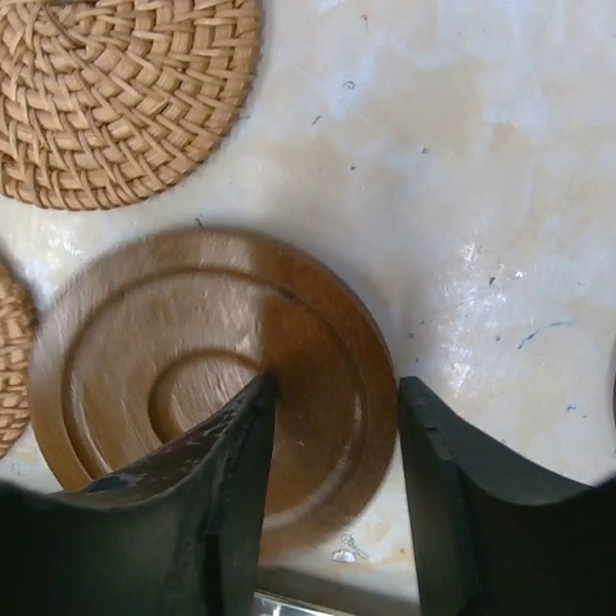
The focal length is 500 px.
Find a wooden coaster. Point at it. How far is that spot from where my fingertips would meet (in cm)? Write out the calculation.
Where the fingertips would meet: pixel (338, 380), depth ≈ 14.9 cm
Wooden coaster: pixel (170, 321), depth ≈ 14.1 cm
Ahead = object depth - fingertip depth = 14.1 - 14.9 = -0.8 cm
Right of the fingertips ≈ -4.7 cm
Down from the fingertips ≈ -1.8 cm
Straight-line distance = sqrt(ahead^2 + right^2 + down^2) = sqrt((-0.8)^2 + (-4.7)^2 + (-1.8)^2) = 5.1 cm
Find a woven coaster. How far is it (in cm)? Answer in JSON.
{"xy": [82, 105], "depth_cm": 12.8}
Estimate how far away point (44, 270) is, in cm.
14.5
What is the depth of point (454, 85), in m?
0.130
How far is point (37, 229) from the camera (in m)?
0.142
